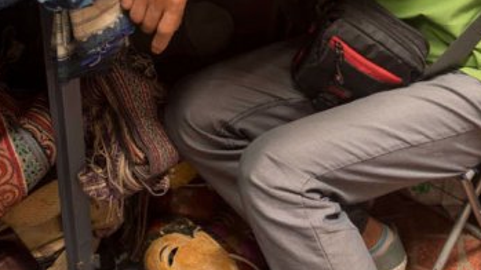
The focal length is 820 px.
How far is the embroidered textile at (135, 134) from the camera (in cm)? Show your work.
Endpoints: (127, 50), (127, 199)
True span ≈ 29.3 cm
Span in pixels = 199 - 50 = 149 px
Distance = focal length * true span / span in pixels = 820 * 29.3 / 149 = 161.2 cm
